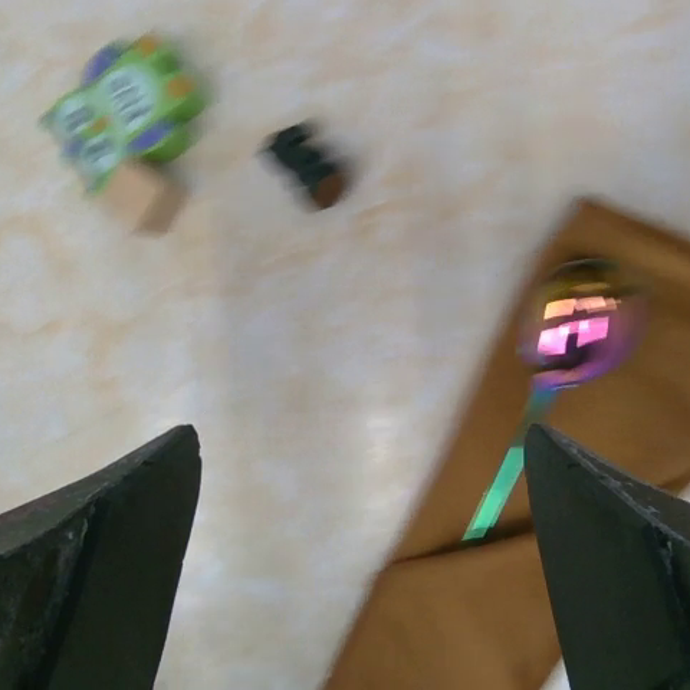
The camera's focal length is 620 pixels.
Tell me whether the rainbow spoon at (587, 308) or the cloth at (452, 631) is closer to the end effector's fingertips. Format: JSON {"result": "rainbow spoon"}
